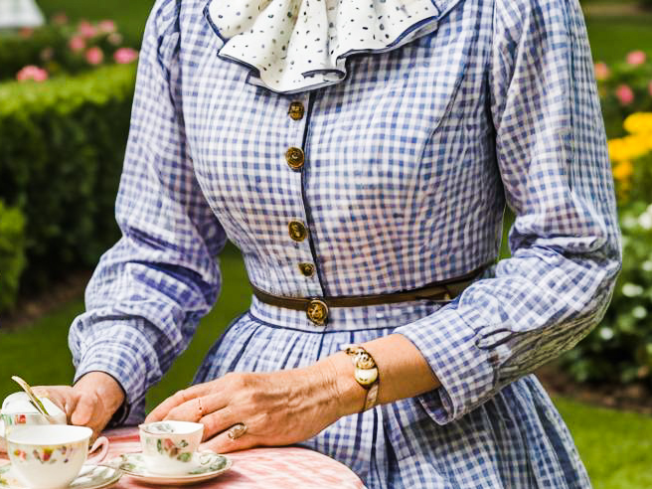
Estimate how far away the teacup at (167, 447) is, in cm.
194.8
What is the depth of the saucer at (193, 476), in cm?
194.8
